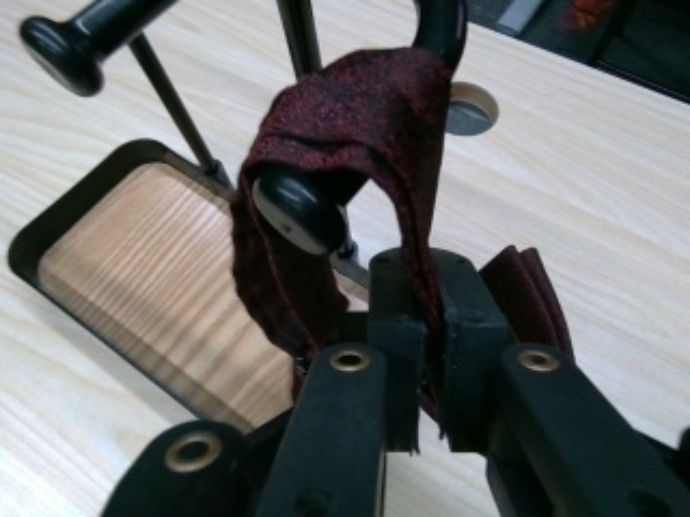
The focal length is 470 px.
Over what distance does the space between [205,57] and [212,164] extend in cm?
13.6

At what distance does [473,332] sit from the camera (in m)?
0.07

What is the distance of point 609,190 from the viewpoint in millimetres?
280

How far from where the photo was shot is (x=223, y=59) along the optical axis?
0.35 m

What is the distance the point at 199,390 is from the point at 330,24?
11.05 inches

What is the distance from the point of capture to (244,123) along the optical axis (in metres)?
0.32

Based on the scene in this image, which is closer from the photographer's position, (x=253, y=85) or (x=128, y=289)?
(x=128, y=289)

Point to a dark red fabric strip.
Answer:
(350, 119)

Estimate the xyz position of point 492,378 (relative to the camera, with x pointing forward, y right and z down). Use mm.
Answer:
(74, 24, 19)

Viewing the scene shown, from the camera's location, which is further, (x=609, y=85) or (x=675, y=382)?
(x=609, y=85)

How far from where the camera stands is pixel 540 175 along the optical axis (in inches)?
11.32

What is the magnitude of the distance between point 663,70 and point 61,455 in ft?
4.43

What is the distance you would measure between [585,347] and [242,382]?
0.18 meters

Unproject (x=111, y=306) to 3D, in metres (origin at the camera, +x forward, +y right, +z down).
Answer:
(0.254, -0.123, 0.026)

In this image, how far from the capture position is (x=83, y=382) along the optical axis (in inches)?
9.65

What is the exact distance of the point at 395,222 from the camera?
0.910ft

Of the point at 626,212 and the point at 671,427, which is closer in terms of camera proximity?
the point at 671,427

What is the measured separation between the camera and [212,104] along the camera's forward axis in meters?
0.33
